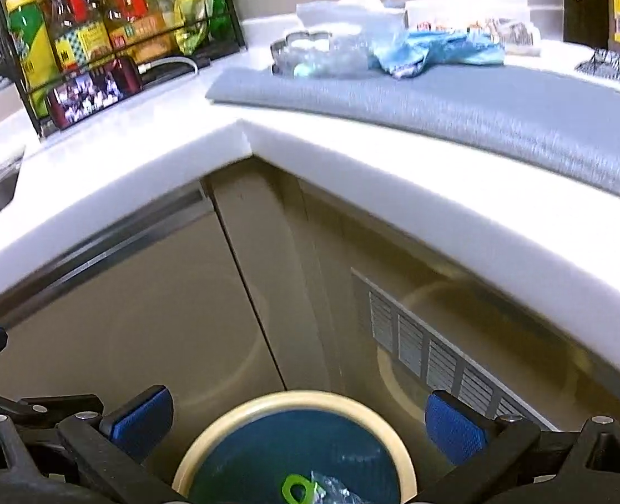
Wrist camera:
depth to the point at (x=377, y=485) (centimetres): 48.3
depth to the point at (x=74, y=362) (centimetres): 36.2
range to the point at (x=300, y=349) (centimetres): 55.5
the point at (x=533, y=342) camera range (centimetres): 21.8
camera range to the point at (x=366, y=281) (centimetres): 36.7
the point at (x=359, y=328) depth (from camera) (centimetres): 42.9
